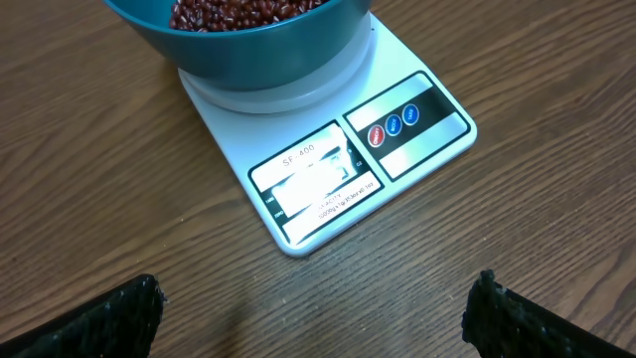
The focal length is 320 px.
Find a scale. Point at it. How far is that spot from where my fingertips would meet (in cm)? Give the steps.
Where the fingertips would meet: at (316, 294), depth: about 9.5 cm
Scale: at (332, 139), depth: about 21.1 cm
Ahead = object depth - fingertip depth = 21.1 - 9.5 = 11.6 cm
Right of the fingertips: about 0.9 cm
Down from the fingertips: about -6.0 cm
Straight-line distance = sqrt(ahead^2 + right^2 + down^2) = sqrt(11.6^2 + 0.9^2 + (-6.0)^2) = 13.1 cm
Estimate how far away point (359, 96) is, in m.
0.220
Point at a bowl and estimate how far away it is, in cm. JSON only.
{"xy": [254, 59], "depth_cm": 15.9}
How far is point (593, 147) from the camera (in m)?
0.220
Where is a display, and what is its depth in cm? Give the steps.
Pixel: (314, 180)
Opposite edges: (269, 210), (357, 152)
Size in the image = sqrt((357 - 269)^2 + (210 - 152)^2) = 105 px
Physical size: about 6.7 cm
Depth = focal length * physical size / size in the image = 320 * 6.7 / 105 = 20.4 cm
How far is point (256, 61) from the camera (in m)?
0.162
